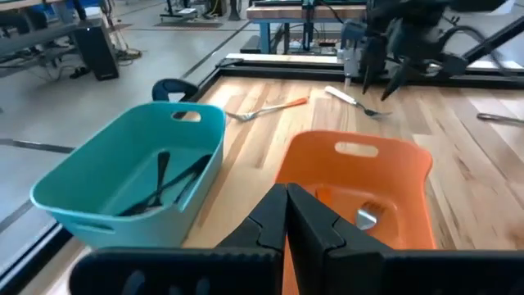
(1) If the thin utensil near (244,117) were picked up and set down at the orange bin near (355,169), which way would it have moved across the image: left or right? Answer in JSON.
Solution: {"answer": "right"}
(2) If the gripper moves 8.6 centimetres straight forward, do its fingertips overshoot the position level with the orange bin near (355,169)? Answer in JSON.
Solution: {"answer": false}
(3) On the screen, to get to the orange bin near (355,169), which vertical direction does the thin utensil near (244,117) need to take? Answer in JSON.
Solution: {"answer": "down"}
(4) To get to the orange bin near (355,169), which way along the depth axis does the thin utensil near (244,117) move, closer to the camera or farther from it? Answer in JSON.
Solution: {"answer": "closer"}
